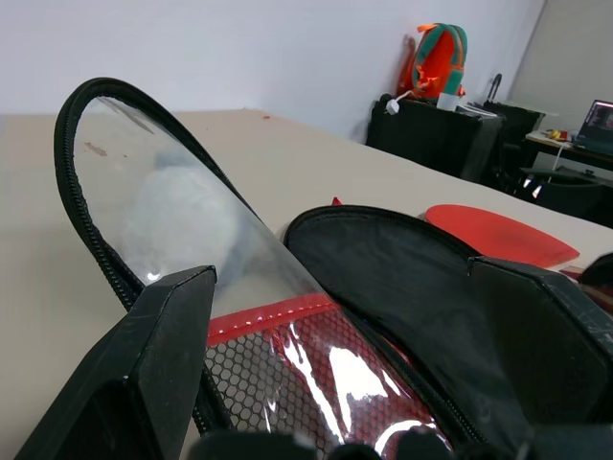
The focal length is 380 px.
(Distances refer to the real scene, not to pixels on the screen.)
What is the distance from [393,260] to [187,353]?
0.260 meters

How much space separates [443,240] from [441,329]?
0.397ft

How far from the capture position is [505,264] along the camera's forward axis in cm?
9.1

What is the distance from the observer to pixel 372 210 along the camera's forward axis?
1.215 ft

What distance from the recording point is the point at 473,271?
0.104 m

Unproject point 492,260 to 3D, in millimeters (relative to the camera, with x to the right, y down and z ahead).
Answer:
(47, 7, 96)

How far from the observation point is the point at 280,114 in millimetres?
923

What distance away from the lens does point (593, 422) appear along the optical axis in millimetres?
61

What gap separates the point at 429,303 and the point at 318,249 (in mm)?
93

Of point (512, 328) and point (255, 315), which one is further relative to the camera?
point (255, 315)

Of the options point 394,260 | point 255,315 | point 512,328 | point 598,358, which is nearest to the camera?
point 598,358

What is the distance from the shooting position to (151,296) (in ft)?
0.243

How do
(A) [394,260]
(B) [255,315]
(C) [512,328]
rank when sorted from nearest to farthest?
(C) [512,328] → (B) [255,315] → (A) [394,260]

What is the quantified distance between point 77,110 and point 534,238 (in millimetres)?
479

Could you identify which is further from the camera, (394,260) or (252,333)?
(394,260)

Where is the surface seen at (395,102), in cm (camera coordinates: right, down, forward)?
(27.9, -41.5, 119.7)

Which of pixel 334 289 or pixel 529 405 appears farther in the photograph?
pixel 334 289

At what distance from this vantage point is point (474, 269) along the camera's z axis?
10.3cm

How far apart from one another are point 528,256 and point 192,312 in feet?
1.366

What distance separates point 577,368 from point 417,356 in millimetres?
156

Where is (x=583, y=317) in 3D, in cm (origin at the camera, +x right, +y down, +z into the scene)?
(4.9, 1.5, 6.6)

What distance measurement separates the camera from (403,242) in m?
0.344

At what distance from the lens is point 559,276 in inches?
3.03
